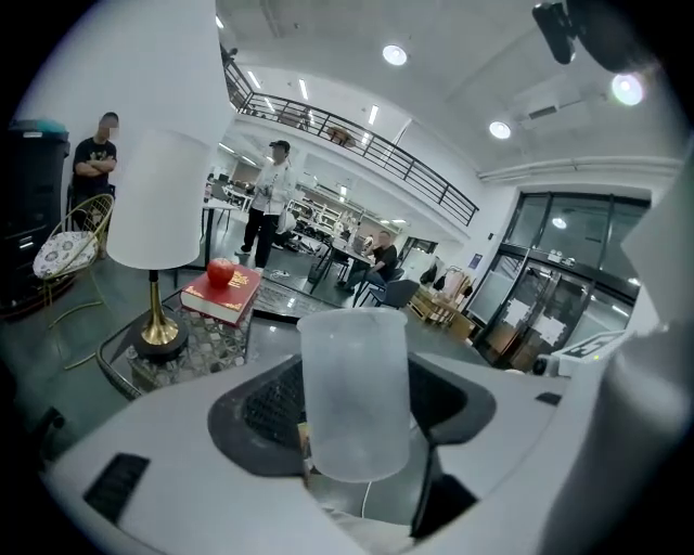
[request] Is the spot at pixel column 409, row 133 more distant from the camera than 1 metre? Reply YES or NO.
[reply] YES
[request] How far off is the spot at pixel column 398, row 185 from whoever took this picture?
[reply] 3.79 metres
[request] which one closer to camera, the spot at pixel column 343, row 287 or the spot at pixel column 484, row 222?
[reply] the spot at pixel column 343, row 287
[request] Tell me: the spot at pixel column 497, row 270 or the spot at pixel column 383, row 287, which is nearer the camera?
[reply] the spot at pixel column 383, row 287
